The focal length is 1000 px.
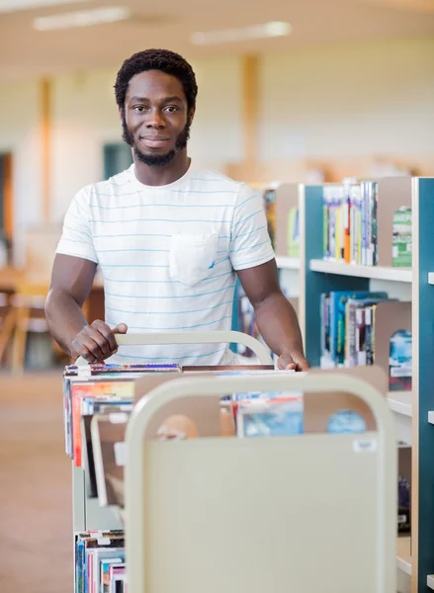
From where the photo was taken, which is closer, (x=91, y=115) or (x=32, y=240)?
(x=32, y=240)

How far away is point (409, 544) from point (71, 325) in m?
1.48

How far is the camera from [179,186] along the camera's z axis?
2.43m

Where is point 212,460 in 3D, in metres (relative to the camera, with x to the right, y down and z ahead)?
(-0.01, 0.26, 1.61)

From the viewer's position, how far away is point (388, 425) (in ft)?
5.34

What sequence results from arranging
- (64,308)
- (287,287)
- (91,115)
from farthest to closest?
(91,115)
(287,287)
(64,308)

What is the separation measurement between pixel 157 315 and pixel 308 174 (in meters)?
7.13

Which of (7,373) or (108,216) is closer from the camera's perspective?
(108,216)

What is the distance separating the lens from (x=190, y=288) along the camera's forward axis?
240cm

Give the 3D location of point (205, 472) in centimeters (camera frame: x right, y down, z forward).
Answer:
(-2, 28, 161)

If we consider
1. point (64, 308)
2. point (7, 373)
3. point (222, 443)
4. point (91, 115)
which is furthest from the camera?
point (91, 115)

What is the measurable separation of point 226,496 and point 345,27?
7.66m

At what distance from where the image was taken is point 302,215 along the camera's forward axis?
155 inches

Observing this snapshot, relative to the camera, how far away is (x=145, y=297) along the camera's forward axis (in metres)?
2.40

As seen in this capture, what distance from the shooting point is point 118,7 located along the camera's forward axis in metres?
7.92

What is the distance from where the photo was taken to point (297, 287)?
457cm

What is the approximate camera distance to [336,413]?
1.71 m

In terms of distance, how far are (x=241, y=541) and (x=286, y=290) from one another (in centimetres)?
301

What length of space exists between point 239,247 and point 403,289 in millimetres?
1490

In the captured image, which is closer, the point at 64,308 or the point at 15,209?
the point at 64,308

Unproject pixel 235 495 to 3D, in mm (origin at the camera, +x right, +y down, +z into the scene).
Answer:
(30, 322, 1621)

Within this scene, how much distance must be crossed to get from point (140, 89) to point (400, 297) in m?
1.75

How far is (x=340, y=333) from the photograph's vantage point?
3793 millimetres
